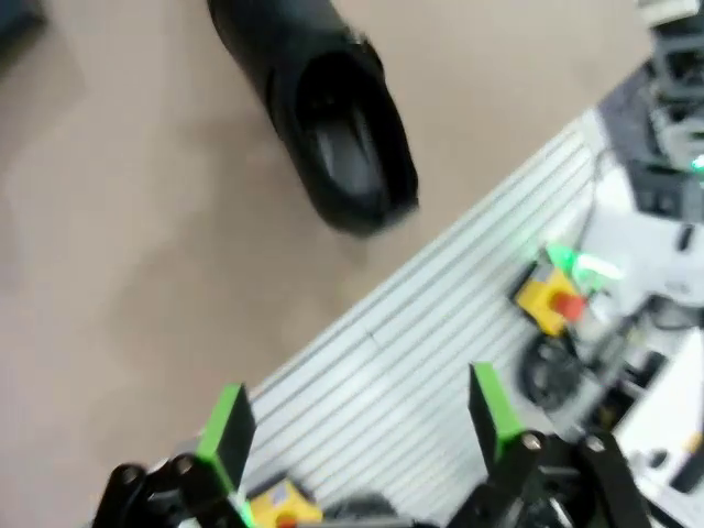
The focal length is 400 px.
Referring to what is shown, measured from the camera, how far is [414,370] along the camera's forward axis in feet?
1.801

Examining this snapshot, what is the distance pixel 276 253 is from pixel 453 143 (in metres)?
0.184

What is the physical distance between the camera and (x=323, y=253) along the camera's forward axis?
322mm

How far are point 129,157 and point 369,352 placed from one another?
374 mm

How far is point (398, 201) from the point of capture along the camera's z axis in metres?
0.238

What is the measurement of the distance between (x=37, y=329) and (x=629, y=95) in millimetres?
2285

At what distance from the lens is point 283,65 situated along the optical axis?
0.198m

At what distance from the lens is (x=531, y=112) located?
363 mm

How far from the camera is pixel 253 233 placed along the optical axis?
0.981 feet

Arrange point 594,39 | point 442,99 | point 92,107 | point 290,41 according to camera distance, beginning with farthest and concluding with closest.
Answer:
point 594,39 > point 442,99 > point 92,107 > point 290,41

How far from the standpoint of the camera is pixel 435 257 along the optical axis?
517 millimetres

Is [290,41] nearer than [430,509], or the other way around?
[290,41]

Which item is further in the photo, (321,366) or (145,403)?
(321,366)

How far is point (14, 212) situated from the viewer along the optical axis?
0.227m

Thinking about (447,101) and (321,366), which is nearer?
(447,101)

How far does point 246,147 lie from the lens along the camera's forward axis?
283 millimetres

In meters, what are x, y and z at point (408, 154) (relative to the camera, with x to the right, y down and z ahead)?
(0.033, -0.072, 0.240)

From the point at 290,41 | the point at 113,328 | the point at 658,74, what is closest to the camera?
the point at 290,41

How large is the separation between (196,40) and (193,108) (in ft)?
0.181

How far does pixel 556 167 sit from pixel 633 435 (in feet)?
1.990

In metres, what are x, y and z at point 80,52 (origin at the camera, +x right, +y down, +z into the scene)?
(-0.208, -0.166, 0.219)

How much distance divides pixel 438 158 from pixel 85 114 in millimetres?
294

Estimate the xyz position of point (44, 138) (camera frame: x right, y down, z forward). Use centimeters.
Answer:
(-23.5, -10.0, 22.5)
